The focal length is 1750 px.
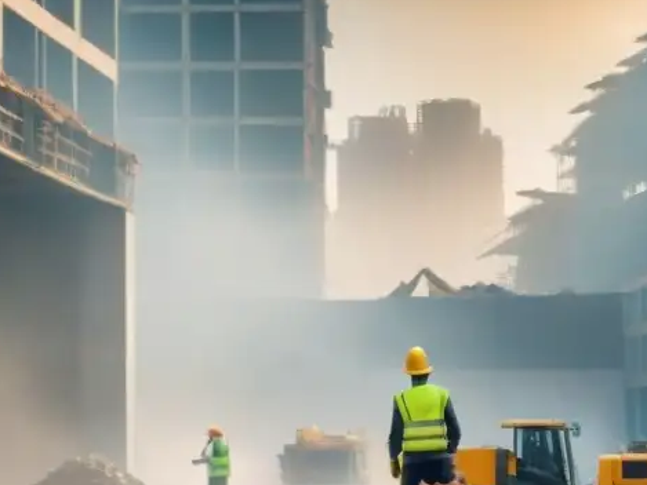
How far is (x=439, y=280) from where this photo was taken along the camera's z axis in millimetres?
71419

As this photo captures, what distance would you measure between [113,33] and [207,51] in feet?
84.6

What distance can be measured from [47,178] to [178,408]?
1316 inches

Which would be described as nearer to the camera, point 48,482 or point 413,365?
point 413,365

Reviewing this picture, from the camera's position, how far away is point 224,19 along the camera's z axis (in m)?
75.0

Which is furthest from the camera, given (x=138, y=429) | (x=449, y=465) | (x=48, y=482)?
(x=138, y=429)

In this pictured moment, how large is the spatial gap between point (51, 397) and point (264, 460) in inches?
1061

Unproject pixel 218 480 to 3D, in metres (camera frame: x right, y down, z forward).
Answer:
(-2.04, 4.64, 34.00)

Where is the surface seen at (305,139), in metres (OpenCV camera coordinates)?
(-0.75, -4.35, 74.48)

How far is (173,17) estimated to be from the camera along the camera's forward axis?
74630 mm

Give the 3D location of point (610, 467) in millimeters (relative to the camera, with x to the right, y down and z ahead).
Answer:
(4883, 3837, 29408)

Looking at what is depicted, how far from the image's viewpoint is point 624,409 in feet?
237

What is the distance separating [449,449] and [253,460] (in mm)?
53338

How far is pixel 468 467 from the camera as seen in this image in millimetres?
27919

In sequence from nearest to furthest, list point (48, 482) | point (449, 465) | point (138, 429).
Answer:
point (449, 465)
point (48, 482)
point (138, 429)

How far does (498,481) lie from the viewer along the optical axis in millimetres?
27637

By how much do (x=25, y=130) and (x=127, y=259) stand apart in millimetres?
7179

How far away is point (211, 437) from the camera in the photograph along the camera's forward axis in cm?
3333

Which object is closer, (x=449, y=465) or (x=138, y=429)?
(x=449, y=465)

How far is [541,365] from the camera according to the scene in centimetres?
6918

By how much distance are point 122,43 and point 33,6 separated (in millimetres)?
33277

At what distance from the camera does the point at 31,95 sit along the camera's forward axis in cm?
3466
